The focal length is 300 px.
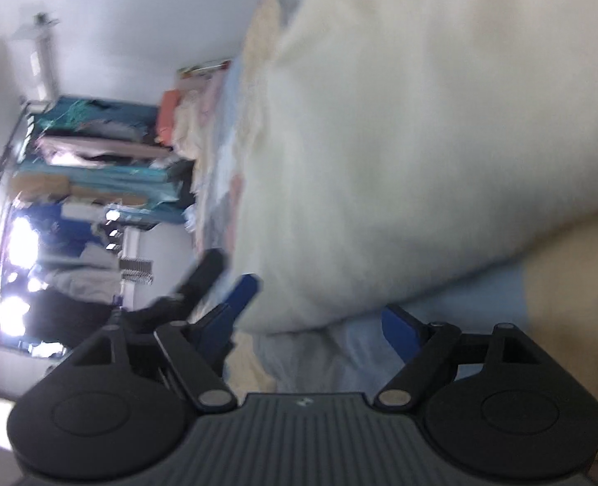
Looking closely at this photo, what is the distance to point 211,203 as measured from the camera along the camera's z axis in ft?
2.760

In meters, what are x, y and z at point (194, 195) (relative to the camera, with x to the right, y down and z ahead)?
(-0.762, -0.344, 2.110)

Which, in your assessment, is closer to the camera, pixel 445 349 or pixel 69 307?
pixel 445 349

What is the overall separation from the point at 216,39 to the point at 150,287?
1.874 metres

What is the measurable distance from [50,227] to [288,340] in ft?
5.864

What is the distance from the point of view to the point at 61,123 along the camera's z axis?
4.746ft

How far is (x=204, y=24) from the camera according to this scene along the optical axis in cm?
148.4

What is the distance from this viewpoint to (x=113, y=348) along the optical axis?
71 mm

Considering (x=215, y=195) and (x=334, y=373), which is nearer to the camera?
(x=334, y=373)

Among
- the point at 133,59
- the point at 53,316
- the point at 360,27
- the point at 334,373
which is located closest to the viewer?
the point at 360,27

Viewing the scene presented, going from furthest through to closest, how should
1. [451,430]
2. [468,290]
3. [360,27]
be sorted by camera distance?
1. [360,27]
2. [468,290]
3. [451,430]

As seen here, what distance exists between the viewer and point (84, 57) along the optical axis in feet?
4.894

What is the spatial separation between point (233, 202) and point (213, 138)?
47.9cm

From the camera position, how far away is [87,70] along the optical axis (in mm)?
1622

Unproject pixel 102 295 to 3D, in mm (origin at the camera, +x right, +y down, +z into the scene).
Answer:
(-1231, 333, 1604)

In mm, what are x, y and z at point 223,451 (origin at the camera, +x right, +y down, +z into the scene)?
(-13, 36, 42)

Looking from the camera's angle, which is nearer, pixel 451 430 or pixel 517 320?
pixel 451 430

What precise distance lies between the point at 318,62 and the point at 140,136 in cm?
195.2

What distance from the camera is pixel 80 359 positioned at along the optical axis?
65 mm

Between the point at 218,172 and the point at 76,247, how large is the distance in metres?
1.409

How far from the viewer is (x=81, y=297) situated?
4.969 ft

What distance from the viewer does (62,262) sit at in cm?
154.6

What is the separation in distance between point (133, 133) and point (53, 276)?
1072mm
